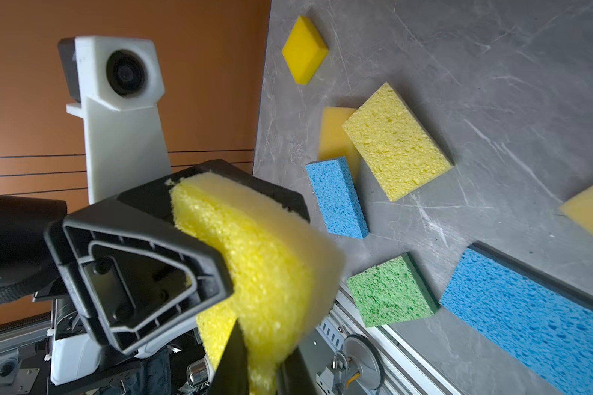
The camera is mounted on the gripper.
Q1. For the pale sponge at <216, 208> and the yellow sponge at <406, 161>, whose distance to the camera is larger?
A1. That's the yellow sponge.

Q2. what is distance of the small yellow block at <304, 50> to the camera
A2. Looks like 44.2 centimeters.

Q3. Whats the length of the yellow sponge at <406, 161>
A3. Estimated 12.0 centimeters.

